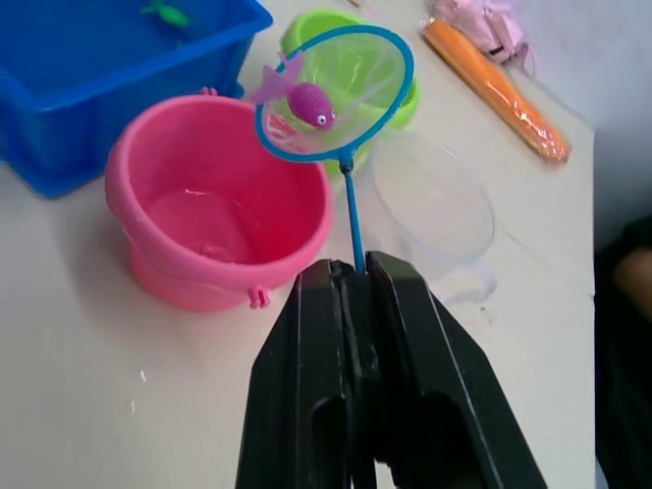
How far off is the pink bucket located at (213, 219) from pixel (414, 326)?
218 millimeters
Tell me the distance from the viewpoint to the pink bucket located at (213, 219).
261 millimeters
Pixel (635, 49) nearer to the lens than pixel (52, 339)?
no
What depth would a depth sensor at the camera report for pixel (577, 78)?
649 millimeters
camera to pixel (253, 387) distance pls
61 millimeters
Need the farther of pixel (210, 99) and pixel (414, 326) from the camera.
pixel (210, 99)
how far is pixel (619, 51) from pixel (577, 78) in real life
63 millimeters
